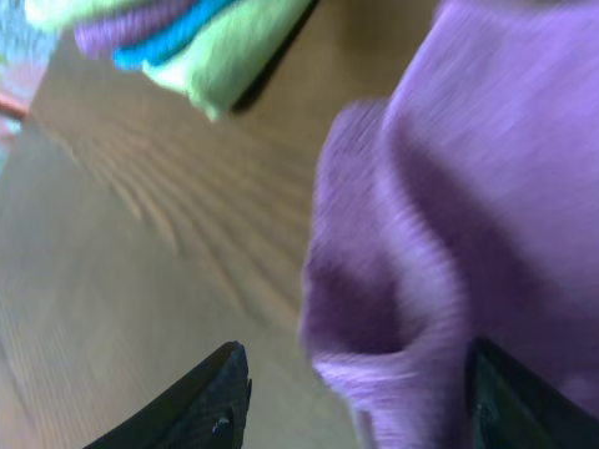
Operator: What is the fingertip distance to the purple cloth at column 109, row 33 (inches)?
Robot: 9.0
Operator: The blue cloth at column 156, row 50 — how much sideways and how much up or down to line up (inches)?
Robot: 4.6 left, then 2.6 up
Operator: What is the projected distance from the fingertips to the blue cloth at column 156, row 50 along the approach direction (inches)?
Robot: 7.4
